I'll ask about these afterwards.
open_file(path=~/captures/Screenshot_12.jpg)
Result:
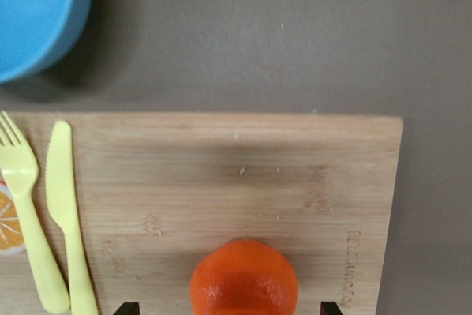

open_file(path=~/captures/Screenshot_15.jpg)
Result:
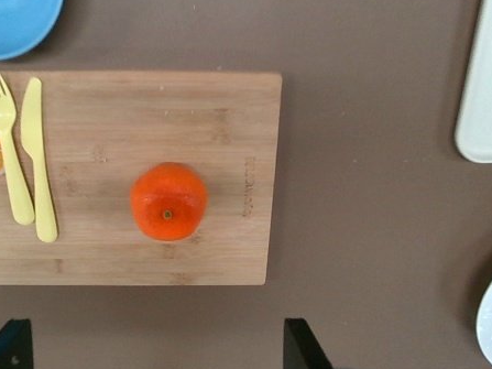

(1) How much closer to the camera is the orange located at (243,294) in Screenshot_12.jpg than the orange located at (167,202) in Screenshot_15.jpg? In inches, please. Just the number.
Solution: 8.0
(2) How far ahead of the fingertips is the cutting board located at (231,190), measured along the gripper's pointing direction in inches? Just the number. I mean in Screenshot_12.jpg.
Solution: 2.6
